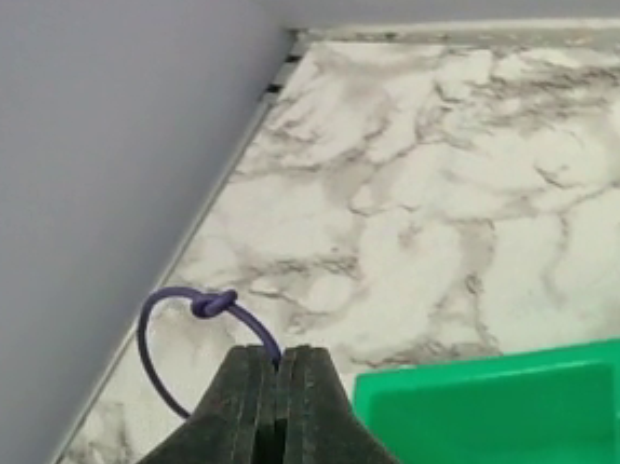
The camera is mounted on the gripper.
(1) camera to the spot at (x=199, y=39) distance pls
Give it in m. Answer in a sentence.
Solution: Relative to the camera, the spot at (x=199, y=39) sits at a depth of 0.680 m.
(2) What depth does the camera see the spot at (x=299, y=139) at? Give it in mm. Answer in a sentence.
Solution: In camera coordinates, the spot at (x=299, y=139) has a depth of 611 mm.
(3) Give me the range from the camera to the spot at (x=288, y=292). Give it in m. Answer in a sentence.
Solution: The estimated depth of the spot at (x=288, y=292) from the camera is 0.536 m.
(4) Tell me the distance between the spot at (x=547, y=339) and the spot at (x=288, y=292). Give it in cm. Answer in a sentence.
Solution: Taking depth into account, the spot at (x=547, y=339) and the spot at (x=288, y=292) are 18.4 cm apart.
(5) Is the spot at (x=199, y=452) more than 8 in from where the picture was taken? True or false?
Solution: False.
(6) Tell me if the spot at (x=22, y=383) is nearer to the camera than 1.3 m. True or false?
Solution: True.
